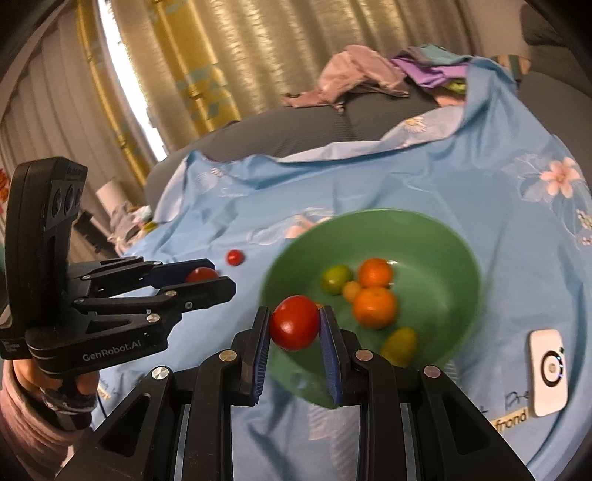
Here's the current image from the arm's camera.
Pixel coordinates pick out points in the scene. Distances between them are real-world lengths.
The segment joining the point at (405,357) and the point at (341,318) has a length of 9 cm.
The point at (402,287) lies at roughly 24 cm from the camera.
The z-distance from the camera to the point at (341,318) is 25 cm.
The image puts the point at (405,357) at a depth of 16 cm.
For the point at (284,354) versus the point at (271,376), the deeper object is the point at (271,376).
